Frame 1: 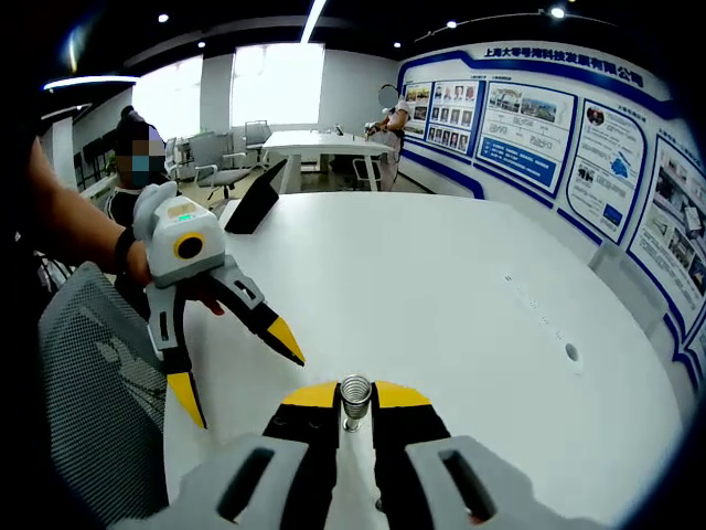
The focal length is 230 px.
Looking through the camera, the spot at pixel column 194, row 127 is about 2.94 m away.
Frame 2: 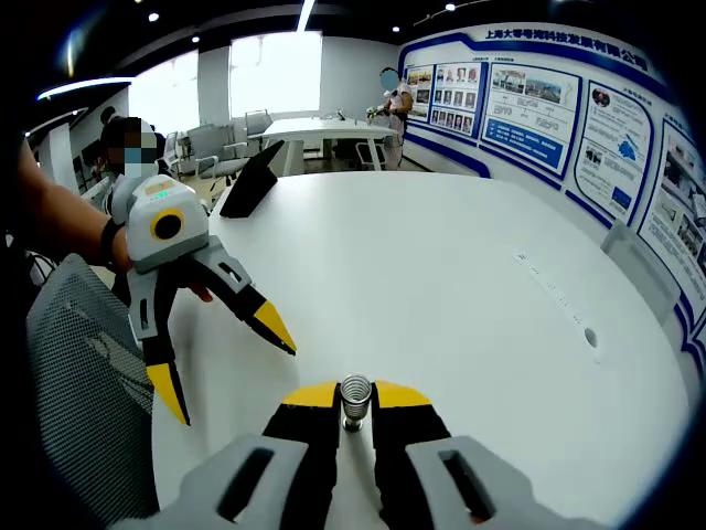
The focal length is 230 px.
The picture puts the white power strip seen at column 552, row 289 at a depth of 0.31 m.
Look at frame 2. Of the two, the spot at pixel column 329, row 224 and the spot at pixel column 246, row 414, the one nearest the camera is the spot at pixel column 246, row 414.
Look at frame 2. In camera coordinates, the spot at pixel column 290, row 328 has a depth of 0.24 m.
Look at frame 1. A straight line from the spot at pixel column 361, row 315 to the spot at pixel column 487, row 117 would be 2.86 m long.
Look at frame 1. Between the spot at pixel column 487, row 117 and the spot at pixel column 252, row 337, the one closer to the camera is the spot at pixel column 252, row 337.
